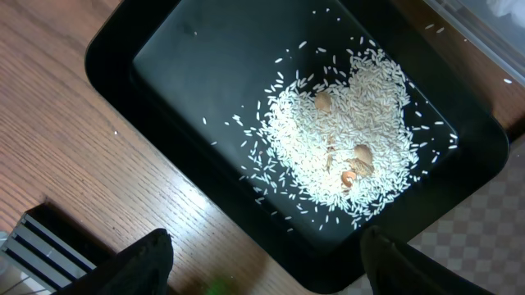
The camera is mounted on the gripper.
Which way should I jog the tool to line it up with the black tray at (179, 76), left or right? Answer in a sentence.
Answer:
With the gripper as reference, the black tray sits to the left.
Looking through the gripper camera, what's the vertical distance between the gripper's aim line and the black tray? No need to be exact. Answer in a sentence.
Answer:
In the wrist view, the vertical jog that puts the tool tip in line with the black tray is 3 centimetres up.
tcp to the black tray along the approach axis, how far
No need to be exact. Answer in a sentence.
Answer:
The black tray lies ahead of the gripper tips, along the gripper axis, by 16 centimetres.
